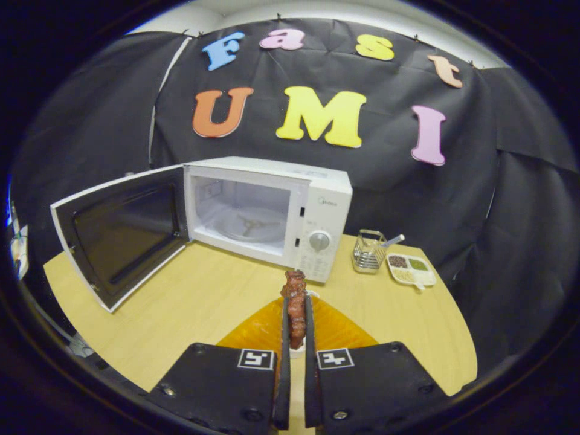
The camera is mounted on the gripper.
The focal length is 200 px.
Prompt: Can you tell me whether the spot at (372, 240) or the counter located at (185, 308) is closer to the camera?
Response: The counter located at (185, 308)

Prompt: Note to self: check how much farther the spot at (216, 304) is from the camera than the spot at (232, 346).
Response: Approximately 9.6 inches

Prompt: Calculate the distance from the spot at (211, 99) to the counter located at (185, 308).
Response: Approximately 37.1 inches

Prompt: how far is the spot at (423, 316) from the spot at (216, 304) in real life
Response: Approximately 17.4 inches

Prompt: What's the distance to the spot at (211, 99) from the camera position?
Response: Approximately 27.7 inches

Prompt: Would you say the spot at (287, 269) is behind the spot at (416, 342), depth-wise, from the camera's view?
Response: Yes

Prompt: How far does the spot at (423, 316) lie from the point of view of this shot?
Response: Approximately 12.0 inches

